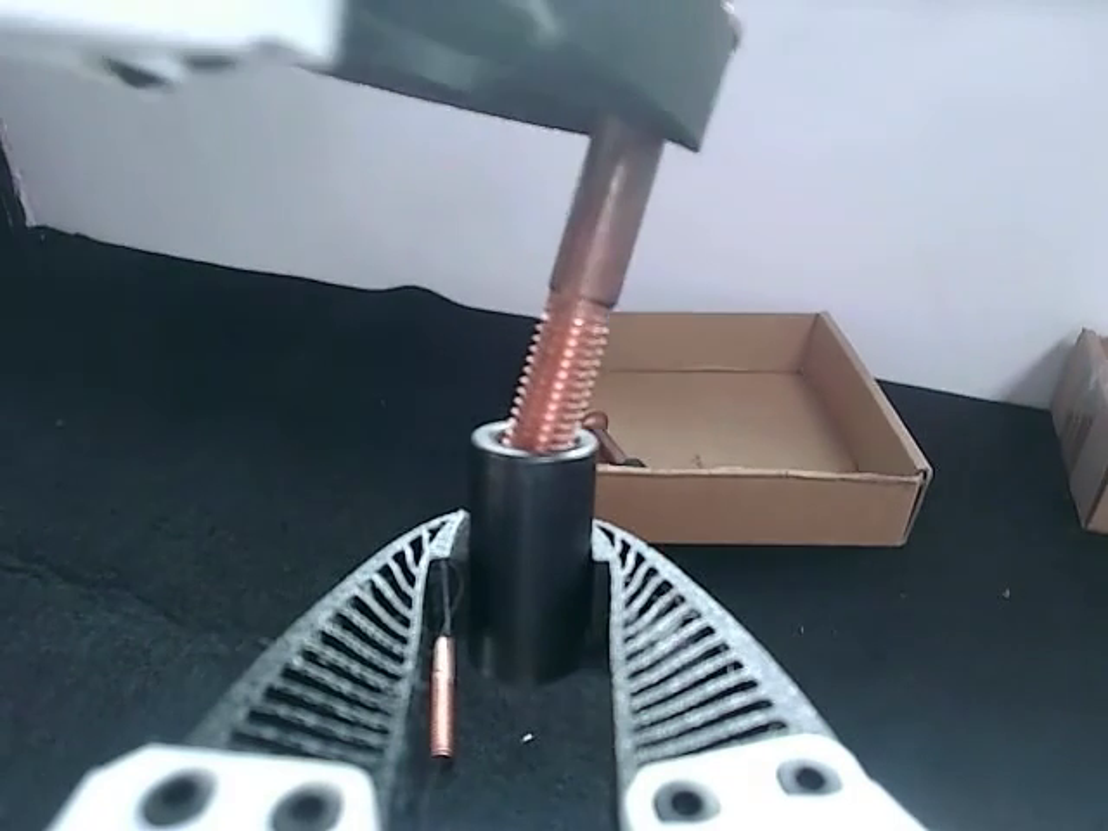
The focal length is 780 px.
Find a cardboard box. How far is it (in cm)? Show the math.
Location: (767, 437)
Edges: (611, 429), (906, 429)
Size in the image = 906 − 611 = 295 px
True size ≈ 14.3 cm
Depth = focal length × true size / size in the image = 780 × 14.3 / 295 = 37.8 cm
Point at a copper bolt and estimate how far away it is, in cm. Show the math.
Location: (598, 277)
Edges: (551, 280), (617, 299)
Size in the image = √((617 − 551)² + (299 − 280)²) = 69 px
True size ≈ 1.0 cm
Depth = focal length × true size / size in the image = 780 × 1.0 / 69 = 11.3 cm
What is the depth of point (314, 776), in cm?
7.5
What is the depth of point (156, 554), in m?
0.336
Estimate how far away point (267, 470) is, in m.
0.390
